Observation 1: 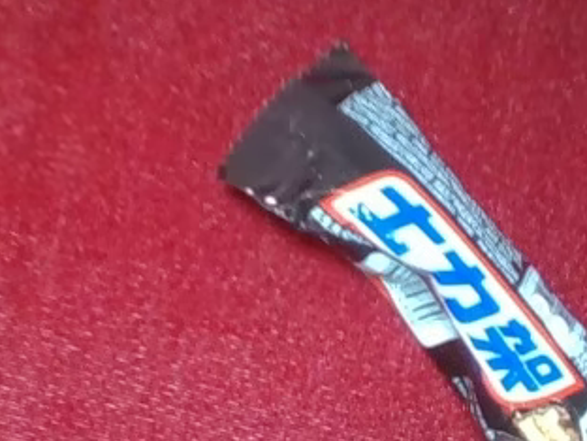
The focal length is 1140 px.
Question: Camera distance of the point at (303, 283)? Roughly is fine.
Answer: 254 mm.

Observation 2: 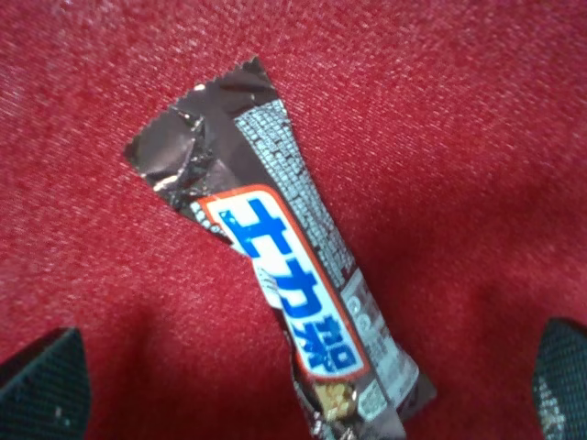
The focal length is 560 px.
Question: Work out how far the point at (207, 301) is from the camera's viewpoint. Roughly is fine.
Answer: 166 mm.

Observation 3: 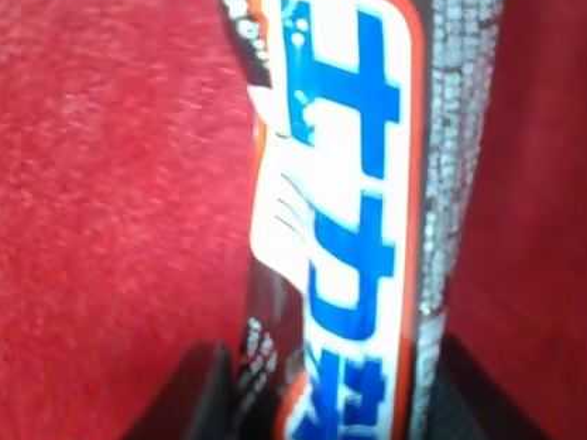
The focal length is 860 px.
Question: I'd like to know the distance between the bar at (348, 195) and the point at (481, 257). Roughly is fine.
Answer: 90 mm.

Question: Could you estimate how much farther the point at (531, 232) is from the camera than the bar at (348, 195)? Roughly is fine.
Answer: 82 mm.

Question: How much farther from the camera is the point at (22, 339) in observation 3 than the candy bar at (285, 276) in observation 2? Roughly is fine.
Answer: 33 mm.

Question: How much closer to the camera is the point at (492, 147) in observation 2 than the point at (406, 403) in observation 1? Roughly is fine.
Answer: 84 mm.

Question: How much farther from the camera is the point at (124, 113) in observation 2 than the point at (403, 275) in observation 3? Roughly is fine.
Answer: 63 mm.

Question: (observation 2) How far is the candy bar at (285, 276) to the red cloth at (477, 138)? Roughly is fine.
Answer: 76 mm.

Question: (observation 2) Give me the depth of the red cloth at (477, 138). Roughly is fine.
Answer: 170 mm.

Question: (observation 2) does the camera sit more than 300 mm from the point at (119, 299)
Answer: No.

